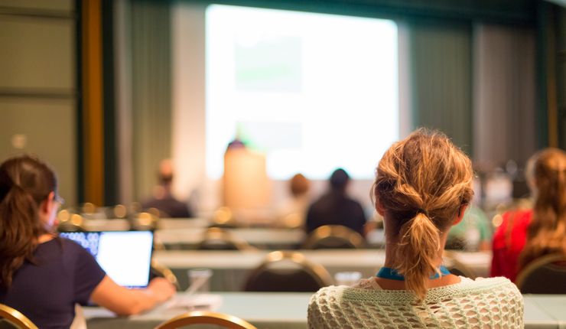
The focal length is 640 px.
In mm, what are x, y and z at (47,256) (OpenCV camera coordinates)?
(-713, 278, 1948)

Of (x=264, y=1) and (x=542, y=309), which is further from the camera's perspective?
(x=264, y=1)

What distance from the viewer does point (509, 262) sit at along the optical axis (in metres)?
2.90

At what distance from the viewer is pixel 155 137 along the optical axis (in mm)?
10000

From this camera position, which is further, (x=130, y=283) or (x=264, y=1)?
(x=264, y=1)

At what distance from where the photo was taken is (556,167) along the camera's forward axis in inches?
111

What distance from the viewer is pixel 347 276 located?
241cm

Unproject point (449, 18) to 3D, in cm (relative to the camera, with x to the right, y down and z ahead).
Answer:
(302, -264, 1170)

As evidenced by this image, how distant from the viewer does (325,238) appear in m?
4.39

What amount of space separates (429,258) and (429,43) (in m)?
10.9

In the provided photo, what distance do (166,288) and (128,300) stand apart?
10.4 inches

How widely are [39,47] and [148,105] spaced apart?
2.08m

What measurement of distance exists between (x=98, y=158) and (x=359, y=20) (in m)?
4.85

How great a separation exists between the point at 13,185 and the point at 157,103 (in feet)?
26.8

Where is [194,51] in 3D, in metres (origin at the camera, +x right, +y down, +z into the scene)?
(-1.38, -1.76, 10.08)

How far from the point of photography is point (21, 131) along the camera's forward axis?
8.23 m

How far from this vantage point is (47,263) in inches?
76.3

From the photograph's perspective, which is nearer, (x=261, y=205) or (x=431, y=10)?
(x=261, y=205)

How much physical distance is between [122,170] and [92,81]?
136cm

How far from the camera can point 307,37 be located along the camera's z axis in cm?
1041

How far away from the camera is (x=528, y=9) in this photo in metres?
11.8

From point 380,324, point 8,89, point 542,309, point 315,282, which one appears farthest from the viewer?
point 8,89

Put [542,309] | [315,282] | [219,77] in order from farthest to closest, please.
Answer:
[219,77]
[315,282]
[542,309]
